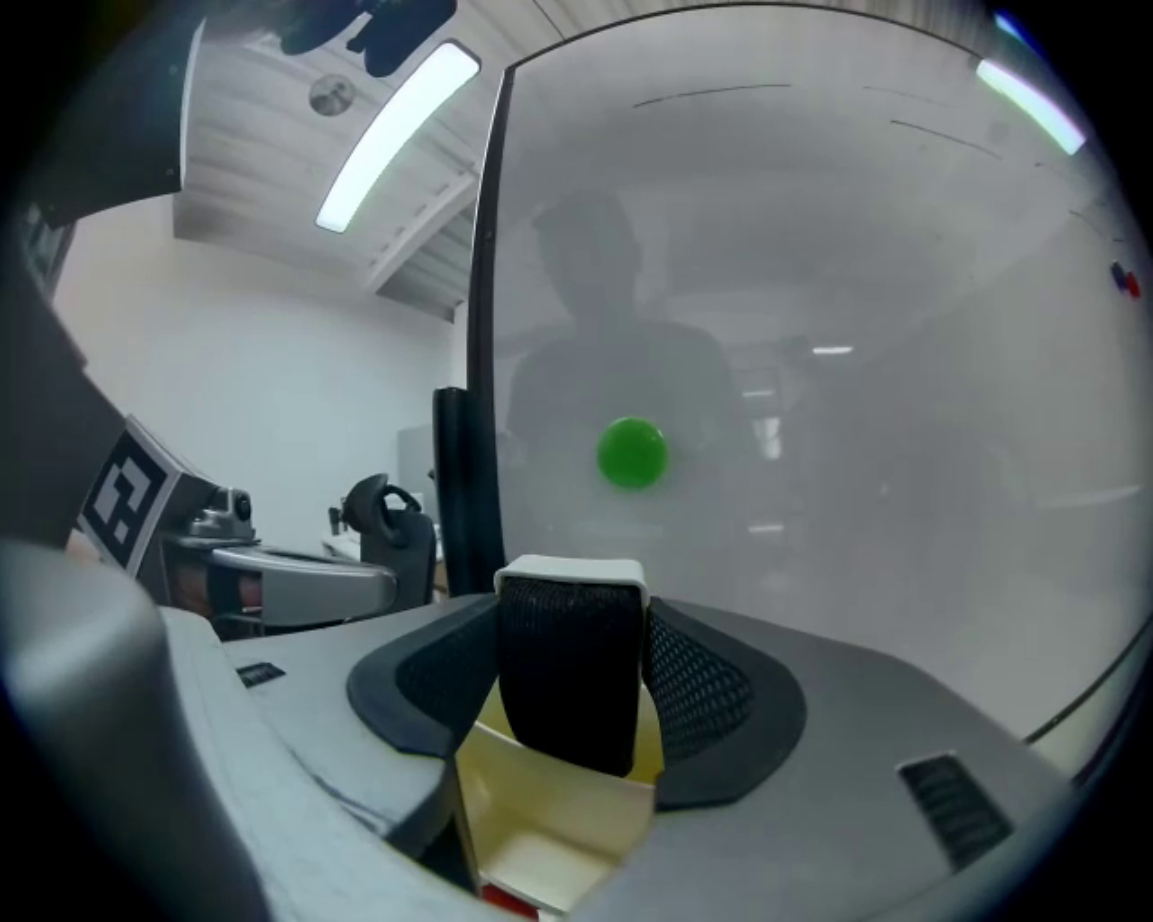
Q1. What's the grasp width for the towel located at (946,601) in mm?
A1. not in view

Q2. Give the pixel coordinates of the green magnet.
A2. (631,451)

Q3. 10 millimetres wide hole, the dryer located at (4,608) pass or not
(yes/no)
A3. not visible

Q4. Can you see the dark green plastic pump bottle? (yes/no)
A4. no

